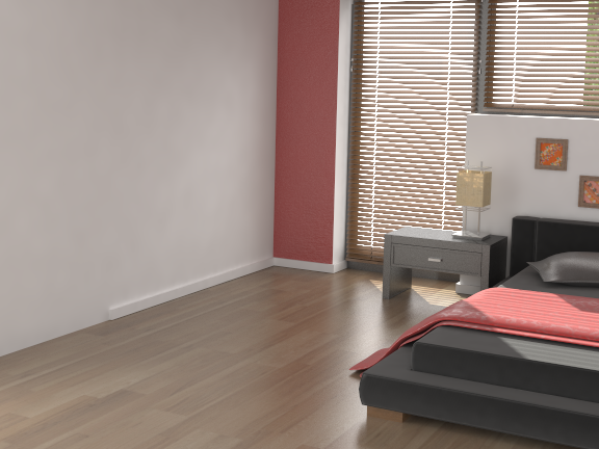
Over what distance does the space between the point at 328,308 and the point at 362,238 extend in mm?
1202

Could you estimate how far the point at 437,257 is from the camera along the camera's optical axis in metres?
5.81

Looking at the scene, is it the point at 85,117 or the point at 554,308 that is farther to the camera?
the point at 85,117

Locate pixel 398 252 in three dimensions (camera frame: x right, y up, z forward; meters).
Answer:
(0.64, -0.17, 5.93)

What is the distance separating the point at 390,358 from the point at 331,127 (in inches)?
112

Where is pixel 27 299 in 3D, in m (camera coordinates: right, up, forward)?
(-1.39, -0.38, 4.75)

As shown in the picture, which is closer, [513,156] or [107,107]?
[107,107]

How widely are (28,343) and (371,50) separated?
3.27 metres

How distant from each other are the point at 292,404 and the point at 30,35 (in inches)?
87.6

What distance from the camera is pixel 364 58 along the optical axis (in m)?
6.62

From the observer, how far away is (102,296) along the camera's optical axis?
527 centimetres

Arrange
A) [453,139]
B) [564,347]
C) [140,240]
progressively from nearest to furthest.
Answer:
[564,347], [140,240], [453,139]

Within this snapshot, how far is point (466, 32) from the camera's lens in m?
6.26

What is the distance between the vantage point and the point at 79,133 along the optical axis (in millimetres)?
4962

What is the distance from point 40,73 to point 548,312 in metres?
2.76

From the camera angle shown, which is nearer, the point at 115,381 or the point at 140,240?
the point at 115,381

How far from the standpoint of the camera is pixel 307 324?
5340mm

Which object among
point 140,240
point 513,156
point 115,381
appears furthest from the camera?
point 513,156

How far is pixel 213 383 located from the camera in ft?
14.1

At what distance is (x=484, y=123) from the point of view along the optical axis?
5999 mm

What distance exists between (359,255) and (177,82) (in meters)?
2.01

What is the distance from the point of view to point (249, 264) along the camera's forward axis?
670 cm

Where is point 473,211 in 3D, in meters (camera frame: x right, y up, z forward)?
(1.16, 0.09, 6.11)
